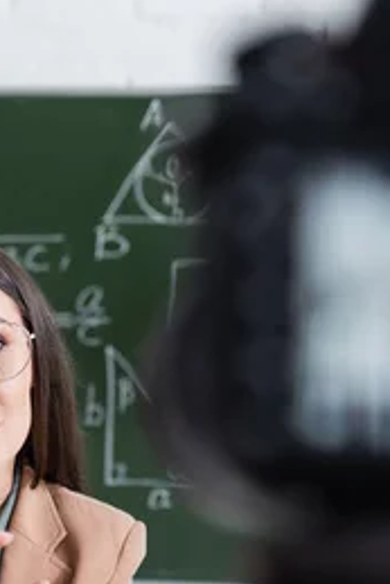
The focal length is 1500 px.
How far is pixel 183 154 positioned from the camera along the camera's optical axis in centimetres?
35

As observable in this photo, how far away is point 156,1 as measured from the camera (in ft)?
8.78

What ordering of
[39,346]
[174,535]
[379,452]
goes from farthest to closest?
[174,535] → [39,346] → [379,452]

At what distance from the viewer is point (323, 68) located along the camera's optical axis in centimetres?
34

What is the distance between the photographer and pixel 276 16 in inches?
15.0

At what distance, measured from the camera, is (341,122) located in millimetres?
329

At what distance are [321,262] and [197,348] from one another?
3cm

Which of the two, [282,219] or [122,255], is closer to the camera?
[282,219]

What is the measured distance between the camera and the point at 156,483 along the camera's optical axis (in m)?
2.57

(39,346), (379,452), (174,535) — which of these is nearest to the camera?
(379,452)

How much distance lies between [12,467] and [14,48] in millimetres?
979

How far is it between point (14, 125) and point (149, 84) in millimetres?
248

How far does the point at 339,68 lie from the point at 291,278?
0.05 m

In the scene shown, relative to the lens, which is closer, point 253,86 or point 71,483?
point 253,86

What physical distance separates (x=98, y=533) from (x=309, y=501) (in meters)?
1.62

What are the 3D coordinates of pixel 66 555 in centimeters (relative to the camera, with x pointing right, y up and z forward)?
(-16, -34, 190)

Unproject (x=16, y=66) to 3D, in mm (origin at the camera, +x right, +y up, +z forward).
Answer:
(-317, 400, 2688)

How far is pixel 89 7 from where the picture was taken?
8.79 feet

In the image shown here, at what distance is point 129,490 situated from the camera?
257cm

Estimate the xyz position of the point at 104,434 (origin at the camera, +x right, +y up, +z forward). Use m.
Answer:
(-0.16, -0.25, 2.58)

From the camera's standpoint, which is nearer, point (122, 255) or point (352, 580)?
point (352, 580)

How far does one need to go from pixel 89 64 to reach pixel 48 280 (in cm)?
39

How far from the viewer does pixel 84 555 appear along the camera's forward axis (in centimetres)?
188
